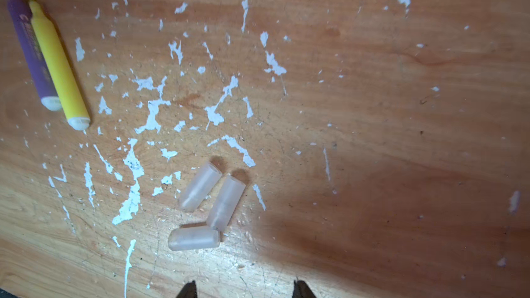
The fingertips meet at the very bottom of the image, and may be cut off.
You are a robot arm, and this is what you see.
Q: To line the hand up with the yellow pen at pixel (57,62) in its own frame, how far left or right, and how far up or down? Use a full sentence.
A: The sideways and vertical offset from the gripper's axis to the yellow pen at pixel (57,62) is 16.0 centimeters left and 8.6 centimeters up.
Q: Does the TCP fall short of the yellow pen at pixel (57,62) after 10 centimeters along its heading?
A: Yes
